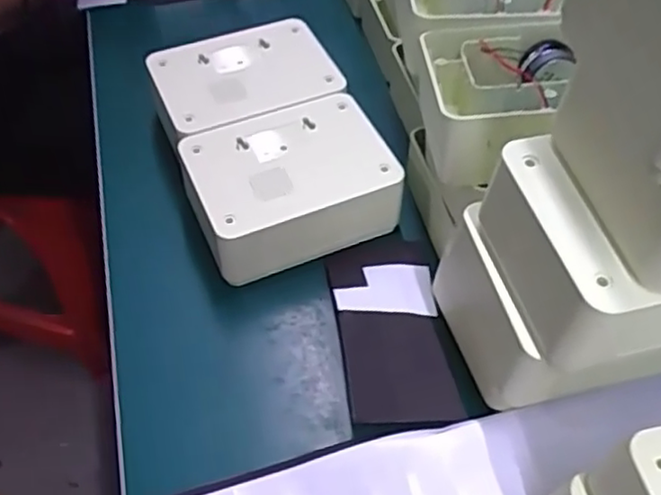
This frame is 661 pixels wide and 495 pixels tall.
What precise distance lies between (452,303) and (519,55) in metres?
0.171

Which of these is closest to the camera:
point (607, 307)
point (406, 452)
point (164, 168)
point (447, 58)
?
point (607, 307)

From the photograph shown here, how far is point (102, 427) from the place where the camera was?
129.1cm

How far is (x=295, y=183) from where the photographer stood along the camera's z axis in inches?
18.14

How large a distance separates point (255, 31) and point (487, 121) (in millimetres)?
266

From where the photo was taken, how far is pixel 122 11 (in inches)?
26.68

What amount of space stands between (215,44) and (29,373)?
1.007 m

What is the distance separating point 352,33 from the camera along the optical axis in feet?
2.089

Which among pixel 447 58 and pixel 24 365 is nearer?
pixel 447 58

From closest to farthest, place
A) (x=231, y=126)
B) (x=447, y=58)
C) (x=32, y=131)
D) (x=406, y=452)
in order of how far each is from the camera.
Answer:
(x=406, y=452)
(x=447, y=58)
(x=231, y=126)
(x=32, y=131)

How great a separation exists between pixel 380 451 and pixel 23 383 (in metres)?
1.138

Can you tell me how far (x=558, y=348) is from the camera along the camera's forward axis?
30.2 centimetres

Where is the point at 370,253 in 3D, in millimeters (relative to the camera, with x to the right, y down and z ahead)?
(30, 4, 484)

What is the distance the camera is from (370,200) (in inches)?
18.17

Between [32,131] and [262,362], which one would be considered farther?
[32,131]

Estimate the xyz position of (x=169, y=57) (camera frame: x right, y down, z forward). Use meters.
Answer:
(-0.130, -0.154, 0.537)

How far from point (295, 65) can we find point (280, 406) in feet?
0.880

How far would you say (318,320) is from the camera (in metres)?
0.458

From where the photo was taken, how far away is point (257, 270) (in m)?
0.464

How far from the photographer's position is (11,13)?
0.651 meters

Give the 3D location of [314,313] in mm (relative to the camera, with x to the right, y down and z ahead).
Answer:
(-11, 47, 467)

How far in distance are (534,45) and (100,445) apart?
1.163 m

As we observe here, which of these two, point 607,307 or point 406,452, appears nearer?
point 607,307
